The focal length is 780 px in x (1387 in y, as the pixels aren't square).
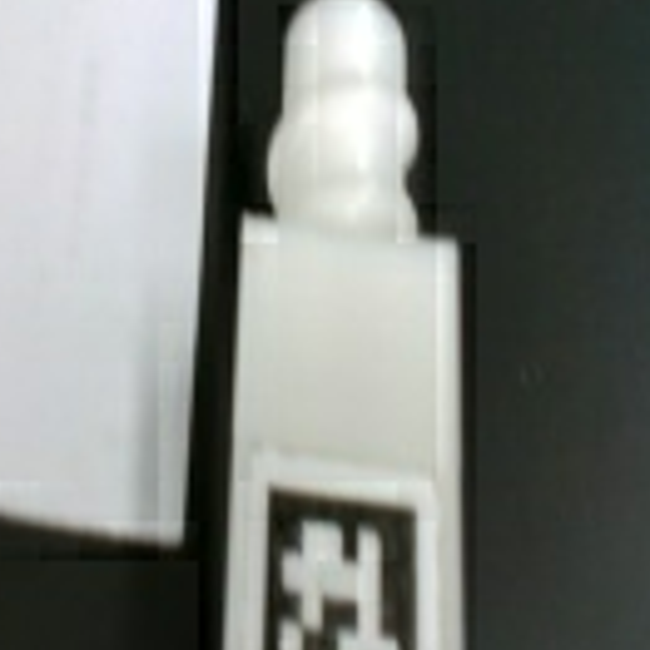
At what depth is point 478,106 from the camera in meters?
0.15

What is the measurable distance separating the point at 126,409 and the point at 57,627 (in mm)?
24

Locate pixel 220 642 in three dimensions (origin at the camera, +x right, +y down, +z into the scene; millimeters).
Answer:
(-17, 29, 127)

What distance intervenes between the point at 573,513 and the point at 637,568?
11mm

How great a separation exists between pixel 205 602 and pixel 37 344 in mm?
40

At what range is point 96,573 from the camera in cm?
12.7

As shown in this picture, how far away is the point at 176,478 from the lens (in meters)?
0.13

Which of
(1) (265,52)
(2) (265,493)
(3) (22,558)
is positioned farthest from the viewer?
(1) (265,52)

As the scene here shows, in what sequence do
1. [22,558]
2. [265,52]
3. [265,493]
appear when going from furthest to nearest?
[265,52], [22,558], [265,493]

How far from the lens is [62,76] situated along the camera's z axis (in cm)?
14.6

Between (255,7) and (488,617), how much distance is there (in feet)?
0.25

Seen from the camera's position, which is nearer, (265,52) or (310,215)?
(310,215)

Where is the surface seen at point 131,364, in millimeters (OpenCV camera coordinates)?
(-34, 4, 135)

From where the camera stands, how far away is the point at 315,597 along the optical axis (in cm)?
10.0

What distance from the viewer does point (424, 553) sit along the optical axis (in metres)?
0.10

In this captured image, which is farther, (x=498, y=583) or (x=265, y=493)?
(x=498, y=583)

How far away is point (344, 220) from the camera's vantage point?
0.12 m

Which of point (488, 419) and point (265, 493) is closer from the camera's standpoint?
point (265, 493)

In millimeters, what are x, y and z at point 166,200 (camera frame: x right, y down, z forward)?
(-29, -13, 142)

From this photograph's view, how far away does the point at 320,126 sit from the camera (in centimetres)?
12.1

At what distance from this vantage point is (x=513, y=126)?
0.497 feet

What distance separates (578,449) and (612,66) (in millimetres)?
44
